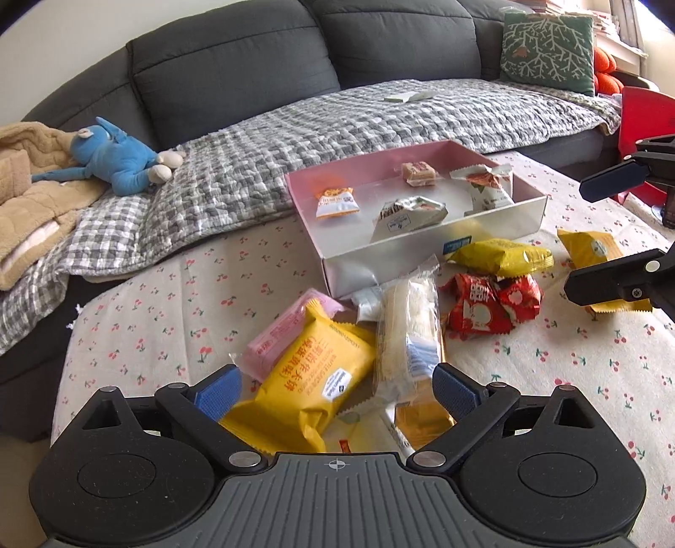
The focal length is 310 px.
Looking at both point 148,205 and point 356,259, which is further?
point 148,205

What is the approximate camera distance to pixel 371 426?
182 millimetres

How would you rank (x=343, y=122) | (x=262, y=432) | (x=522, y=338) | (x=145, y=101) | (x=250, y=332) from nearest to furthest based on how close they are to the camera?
(x=262, y=432)
(x=522, y=338)
(x=250, y=332)
(x=343, y=122)
(x=145, y=101)

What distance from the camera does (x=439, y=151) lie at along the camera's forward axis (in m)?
0.417

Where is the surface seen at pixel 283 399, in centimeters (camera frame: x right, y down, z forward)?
(-3.1, 6.0, 16.7)

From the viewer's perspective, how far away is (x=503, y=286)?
8.21 inches

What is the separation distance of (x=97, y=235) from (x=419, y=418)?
0.510 metres

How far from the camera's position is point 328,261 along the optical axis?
0.248 meters

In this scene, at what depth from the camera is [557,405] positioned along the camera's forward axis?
0.072m

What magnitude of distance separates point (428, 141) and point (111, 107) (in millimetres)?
864

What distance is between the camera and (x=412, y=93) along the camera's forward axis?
559 mm

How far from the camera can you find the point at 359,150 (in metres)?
0.431

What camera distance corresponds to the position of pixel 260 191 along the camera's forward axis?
0.409 meters

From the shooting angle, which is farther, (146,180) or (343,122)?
(146,180)

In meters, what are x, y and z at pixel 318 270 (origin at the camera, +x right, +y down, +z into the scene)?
(-0.020, -0.022, 0.321)

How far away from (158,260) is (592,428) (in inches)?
18.71

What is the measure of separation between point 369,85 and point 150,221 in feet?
2.382

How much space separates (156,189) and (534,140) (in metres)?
0.775

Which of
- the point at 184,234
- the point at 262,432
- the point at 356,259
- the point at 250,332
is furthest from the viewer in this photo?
the point at 184,234

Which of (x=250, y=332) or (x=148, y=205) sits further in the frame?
(x=148, y=205)

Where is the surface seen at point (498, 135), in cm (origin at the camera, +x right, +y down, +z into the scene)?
(28.6, -28.0, 46.0)

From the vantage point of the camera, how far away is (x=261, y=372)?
0.719 ft

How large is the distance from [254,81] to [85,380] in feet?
2.663
